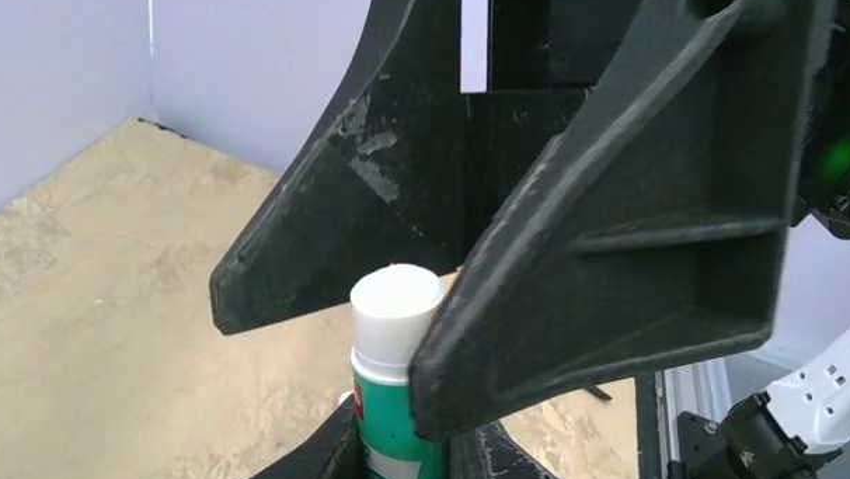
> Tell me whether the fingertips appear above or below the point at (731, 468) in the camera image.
above
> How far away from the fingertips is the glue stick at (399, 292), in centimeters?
4.7
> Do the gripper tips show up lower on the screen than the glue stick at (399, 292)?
yes
